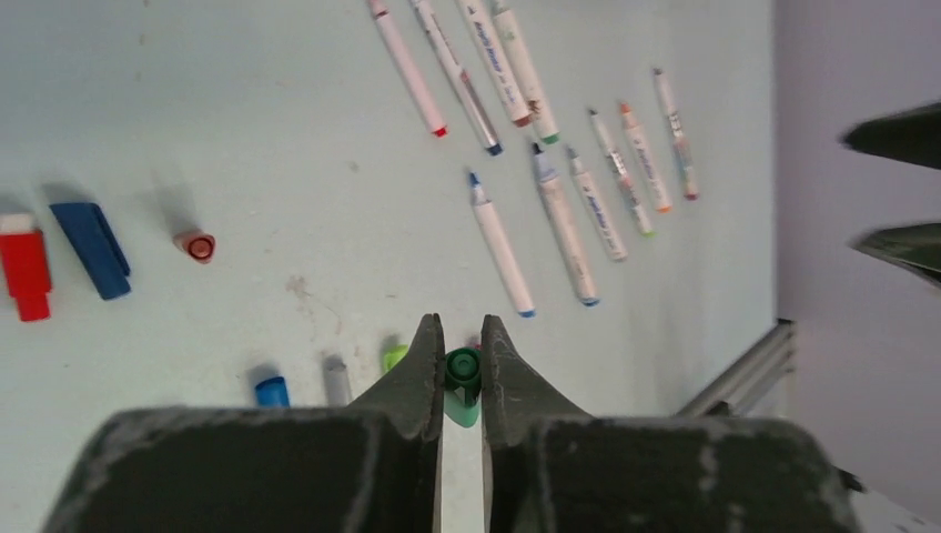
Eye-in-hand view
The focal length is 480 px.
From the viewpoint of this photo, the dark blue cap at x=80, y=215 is 18 centimetres away.
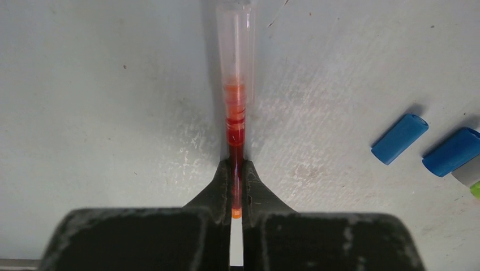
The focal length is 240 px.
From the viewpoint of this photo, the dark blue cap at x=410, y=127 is 13 centimetres away.
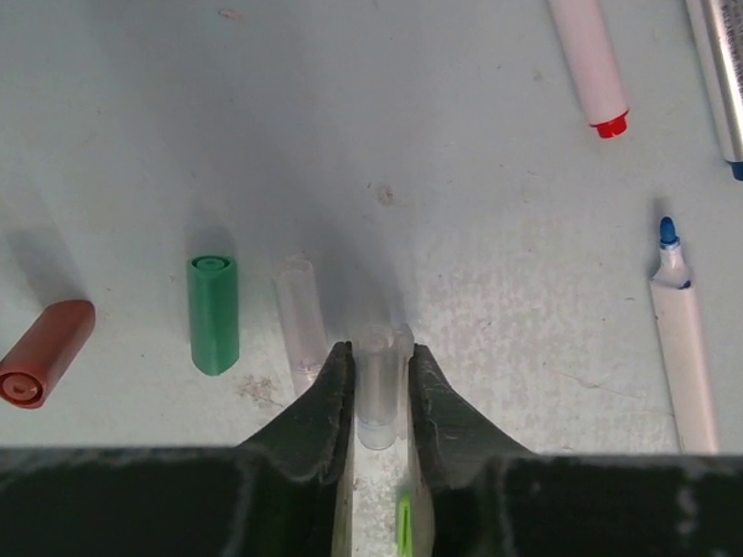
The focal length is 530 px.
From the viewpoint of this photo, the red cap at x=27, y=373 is 11 centimetres away.
